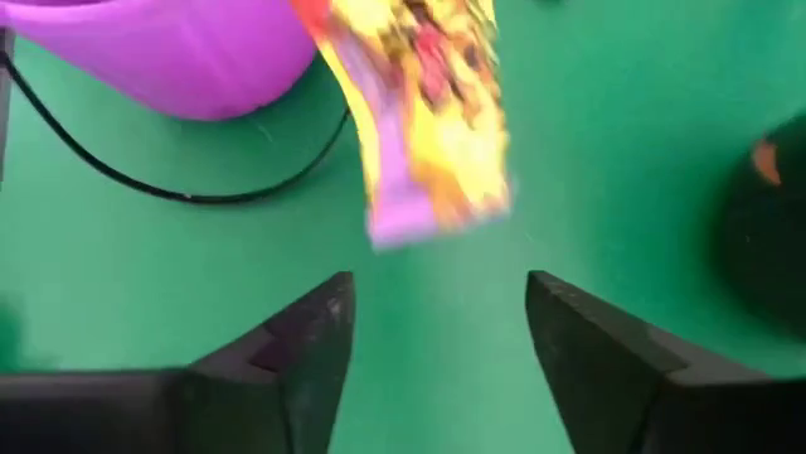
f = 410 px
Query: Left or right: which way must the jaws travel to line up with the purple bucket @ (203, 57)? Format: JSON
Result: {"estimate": "left"}
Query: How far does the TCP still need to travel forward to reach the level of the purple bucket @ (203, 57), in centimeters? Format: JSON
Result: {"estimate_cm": 10.5}
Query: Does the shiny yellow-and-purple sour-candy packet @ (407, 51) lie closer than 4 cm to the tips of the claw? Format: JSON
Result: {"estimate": false}
